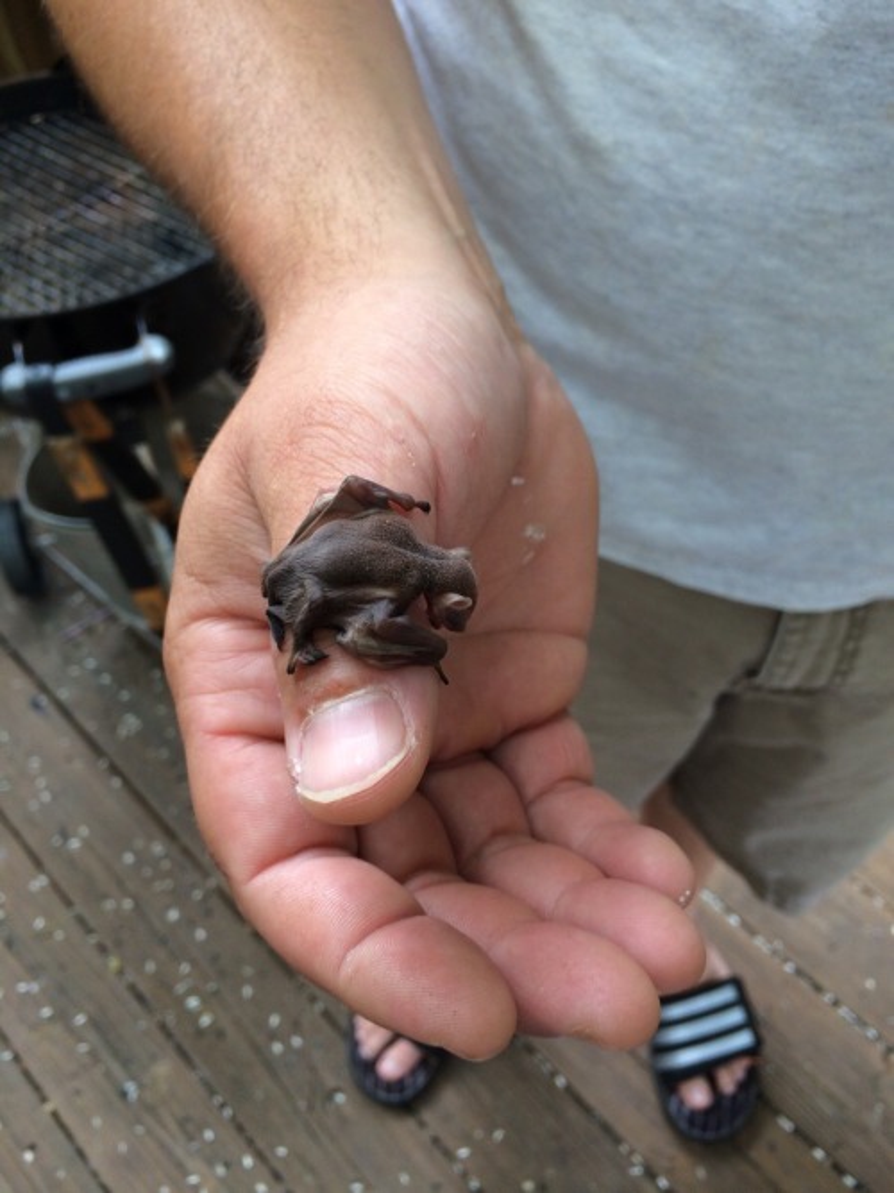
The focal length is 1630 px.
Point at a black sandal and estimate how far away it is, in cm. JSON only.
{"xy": [701, 1052], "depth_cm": 153.1}
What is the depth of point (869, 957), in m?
1.679
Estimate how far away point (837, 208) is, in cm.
101.3
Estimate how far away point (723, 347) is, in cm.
109.5
